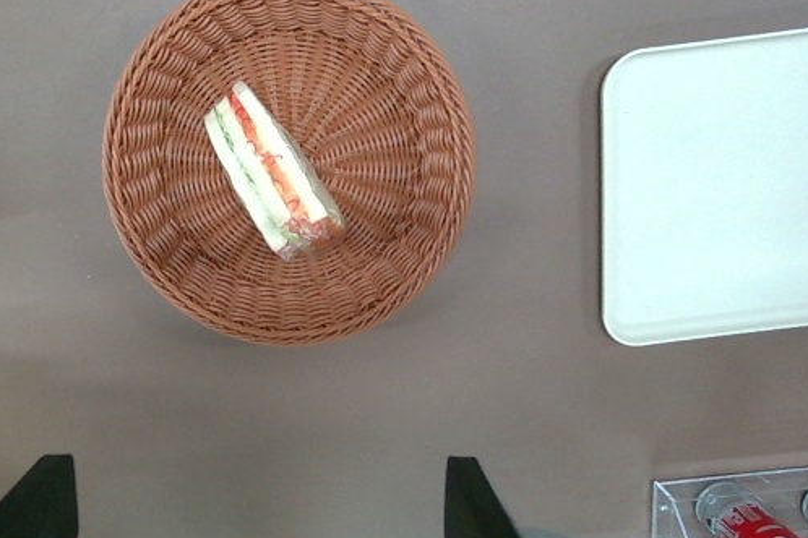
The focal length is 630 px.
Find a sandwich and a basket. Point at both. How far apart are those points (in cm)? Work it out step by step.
Sandwich: pixel (271, 175), depth ≈ 45.2 cm
Basket: pixel (163, 94), depth ≈ 51.0 cm
Difference across the image ≈ 11.8 cm
Depth difference = 51.0 − 45.2 = 5.8 cm
Distance = √(difference across the image² + depth difference²) = √(11.8² + 5.8²) = 13.1 cm
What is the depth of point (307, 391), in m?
0.603
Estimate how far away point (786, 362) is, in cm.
59.9
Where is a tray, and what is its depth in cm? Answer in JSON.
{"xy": [714, 192], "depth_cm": 55.5}
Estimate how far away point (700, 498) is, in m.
0.630
